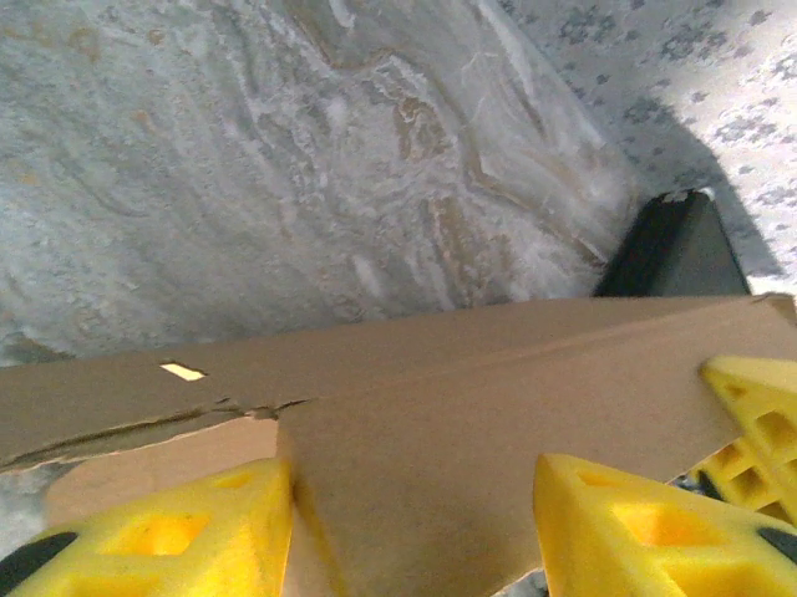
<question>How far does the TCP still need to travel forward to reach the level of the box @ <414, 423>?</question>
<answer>2.0 centimetres</answer>
